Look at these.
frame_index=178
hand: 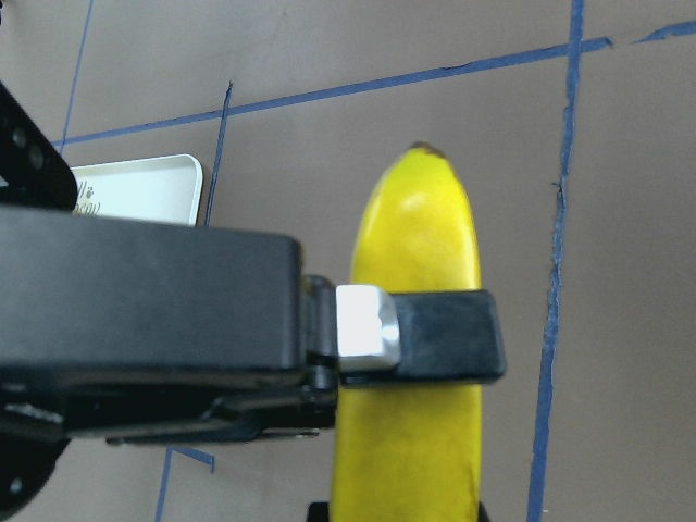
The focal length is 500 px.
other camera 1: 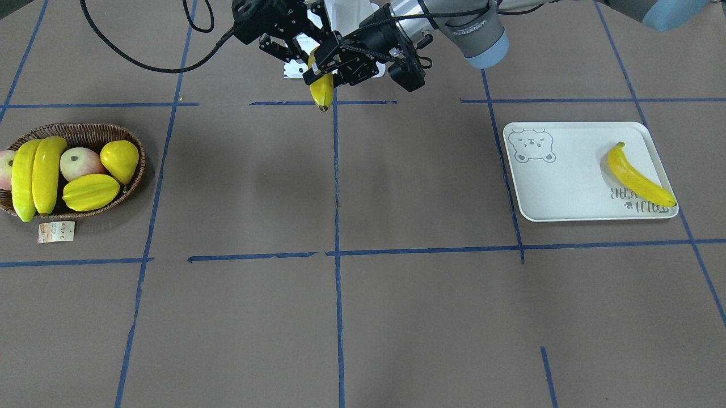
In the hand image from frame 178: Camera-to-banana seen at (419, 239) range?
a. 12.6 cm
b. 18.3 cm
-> a
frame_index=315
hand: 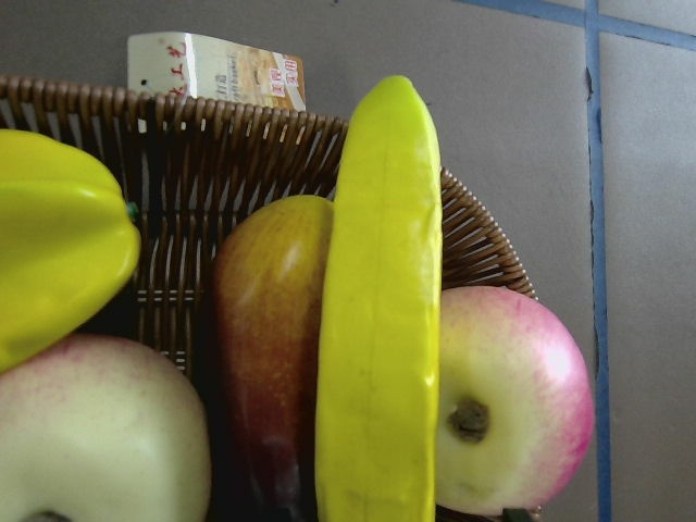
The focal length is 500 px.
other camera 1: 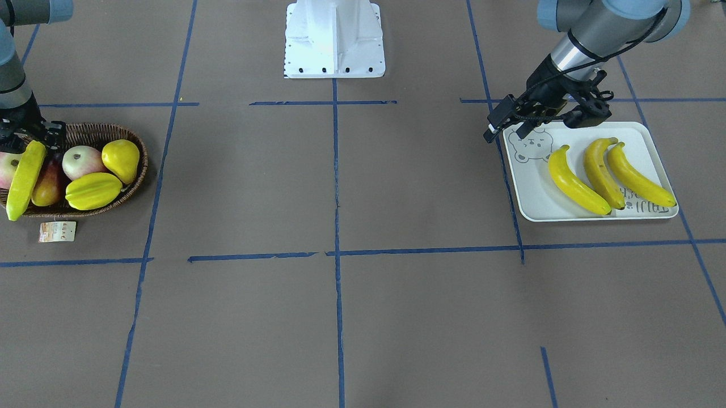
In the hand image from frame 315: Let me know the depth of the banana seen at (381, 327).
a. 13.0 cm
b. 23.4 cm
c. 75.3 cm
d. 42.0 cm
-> a
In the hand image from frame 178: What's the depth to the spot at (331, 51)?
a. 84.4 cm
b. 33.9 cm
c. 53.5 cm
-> c
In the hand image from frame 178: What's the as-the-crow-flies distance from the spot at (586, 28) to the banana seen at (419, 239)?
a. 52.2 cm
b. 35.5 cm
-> b
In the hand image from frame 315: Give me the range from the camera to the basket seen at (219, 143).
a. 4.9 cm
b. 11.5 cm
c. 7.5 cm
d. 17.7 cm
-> d
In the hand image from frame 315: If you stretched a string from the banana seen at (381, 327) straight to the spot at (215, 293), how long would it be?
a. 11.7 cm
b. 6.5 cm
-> b
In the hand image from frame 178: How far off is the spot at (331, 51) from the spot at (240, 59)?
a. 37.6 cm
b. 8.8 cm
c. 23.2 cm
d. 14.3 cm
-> d
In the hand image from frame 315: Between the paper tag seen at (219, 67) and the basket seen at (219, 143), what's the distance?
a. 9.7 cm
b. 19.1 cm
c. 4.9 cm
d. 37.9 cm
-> c
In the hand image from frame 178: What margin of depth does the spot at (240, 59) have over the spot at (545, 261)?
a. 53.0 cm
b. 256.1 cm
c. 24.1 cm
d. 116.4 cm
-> c
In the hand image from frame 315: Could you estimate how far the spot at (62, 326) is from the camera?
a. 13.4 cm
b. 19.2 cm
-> a
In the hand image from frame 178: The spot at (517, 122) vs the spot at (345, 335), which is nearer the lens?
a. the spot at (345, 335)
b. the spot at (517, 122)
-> a
